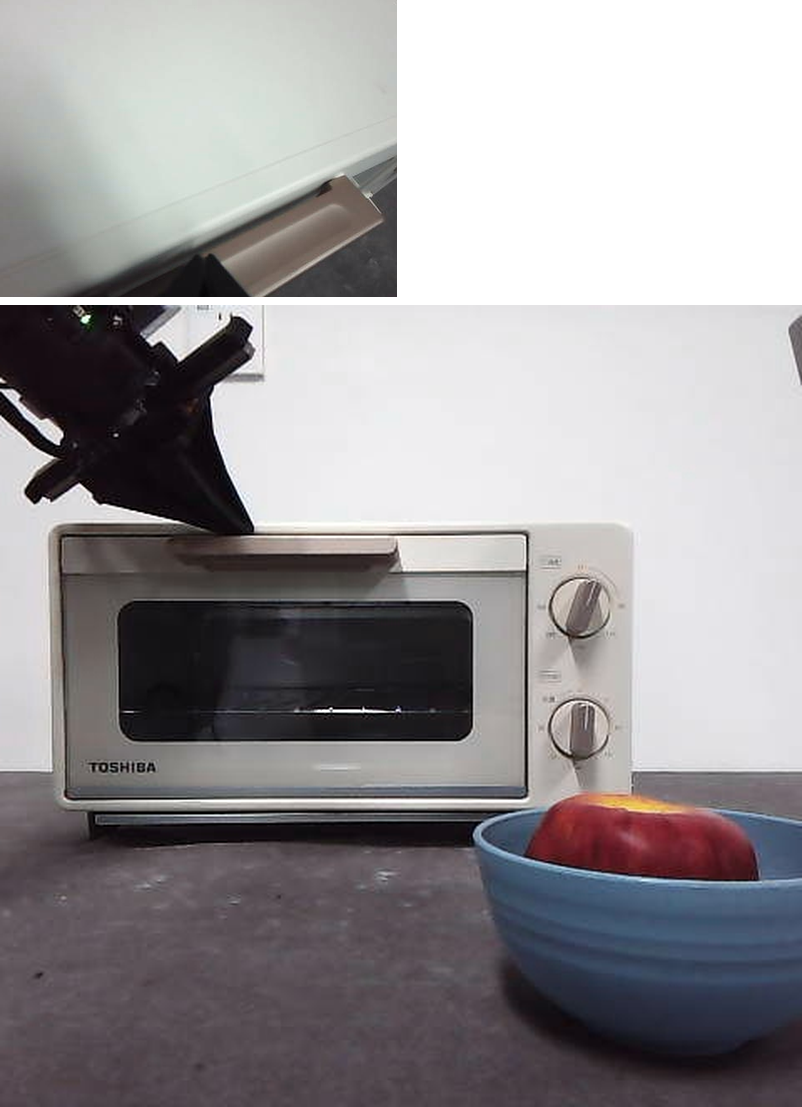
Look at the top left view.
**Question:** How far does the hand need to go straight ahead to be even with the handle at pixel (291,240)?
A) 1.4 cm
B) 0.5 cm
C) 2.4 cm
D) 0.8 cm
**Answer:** C

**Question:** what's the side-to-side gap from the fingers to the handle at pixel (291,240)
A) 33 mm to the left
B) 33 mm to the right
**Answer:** B

